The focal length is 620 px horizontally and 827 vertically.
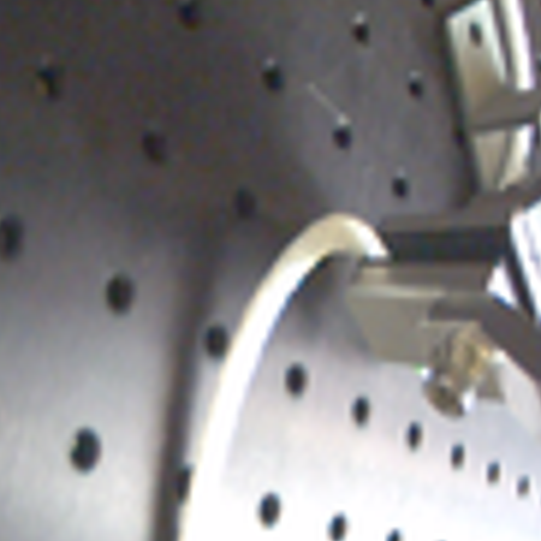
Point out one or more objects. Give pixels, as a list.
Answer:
- cable [258, 341]

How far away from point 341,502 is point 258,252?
0.182 ft

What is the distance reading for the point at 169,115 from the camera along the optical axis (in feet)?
0.421

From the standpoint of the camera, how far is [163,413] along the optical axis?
0.127m

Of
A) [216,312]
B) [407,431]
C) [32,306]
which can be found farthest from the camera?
[407,431]

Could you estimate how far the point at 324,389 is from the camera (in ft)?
0.507

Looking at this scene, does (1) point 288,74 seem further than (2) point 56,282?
Yes

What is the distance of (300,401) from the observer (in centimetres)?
15.0

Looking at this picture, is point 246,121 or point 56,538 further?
point 246,121

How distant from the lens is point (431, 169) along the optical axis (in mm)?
183

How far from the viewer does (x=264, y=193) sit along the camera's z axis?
144mm

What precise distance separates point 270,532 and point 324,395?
0.095ft

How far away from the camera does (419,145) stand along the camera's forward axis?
0.590 feet

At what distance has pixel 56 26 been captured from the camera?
0.113 metres

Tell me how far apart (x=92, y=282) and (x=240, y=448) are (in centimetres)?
4.5

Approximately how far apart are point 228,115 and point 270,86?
18 millimetres

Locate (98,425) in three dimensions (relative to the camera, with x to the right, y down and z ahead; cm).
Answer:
(-3.4, 2.3, 11.7)

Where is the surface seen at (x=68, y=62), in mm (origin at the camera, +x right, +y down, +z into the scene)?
(-39, -30, 114)
